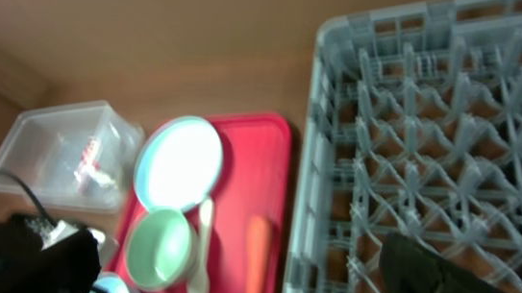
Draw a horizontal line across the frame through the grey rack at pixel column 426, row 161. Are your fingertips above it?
No.

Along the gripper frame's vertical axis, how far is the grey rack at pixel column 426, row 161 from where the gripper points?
0.120 m down.

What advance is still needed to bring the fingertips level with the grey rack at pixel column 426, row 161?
0.260 m.

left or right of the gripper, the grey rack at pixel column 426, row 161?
Right.

